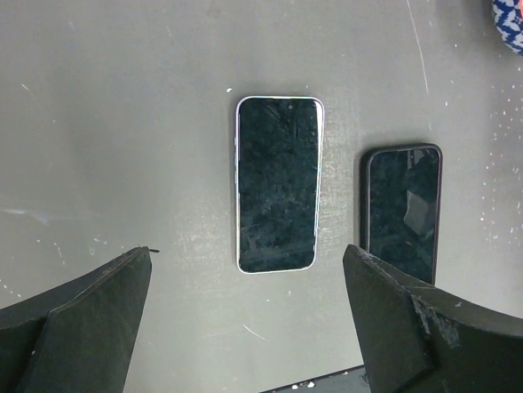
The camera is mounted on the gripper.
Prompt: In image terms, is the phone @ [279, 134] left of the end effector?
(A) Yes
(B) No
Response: (B) No

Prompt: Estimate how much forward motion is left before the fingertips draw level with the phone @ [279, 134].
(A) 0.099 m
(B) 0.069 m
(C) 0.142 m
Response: (C) 0.142 m

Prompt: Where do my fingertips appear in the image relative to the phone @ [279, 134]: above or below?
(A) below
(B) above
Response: (A) below

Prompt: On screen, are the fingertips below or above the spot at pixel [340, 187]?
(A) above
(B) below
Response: (B) below

